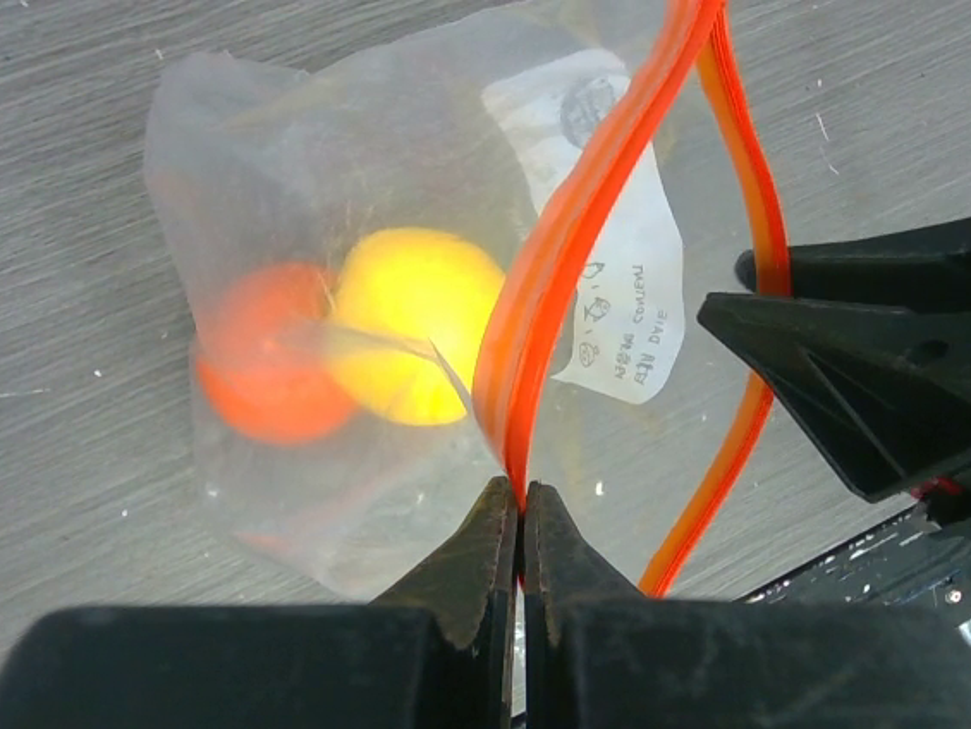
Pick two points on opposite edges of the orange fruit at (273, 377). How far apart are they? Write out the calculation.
Real size ≈ 9.0 cm
Endpoints: (255, 273), (285, 444)
Apparent size = √((285 − 255)² + (444 − 273)²) = 174 px
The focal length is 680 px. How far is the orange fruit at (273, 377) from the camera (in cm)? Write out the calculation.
Depth = focal length × real size ÷ apparent size = 680 × 9.0 ÷ 174 = 35.2 cm
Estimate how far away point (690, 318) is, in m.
0.410
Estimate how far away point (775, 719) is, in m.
0.031
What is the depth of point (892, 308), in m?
0.174
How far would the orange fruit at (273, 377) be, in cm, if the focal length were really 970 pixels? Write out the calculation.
Depth = focal length × real size ÷ apparent size = 970 × 9.0 ÷ 174 = 50.2 cm
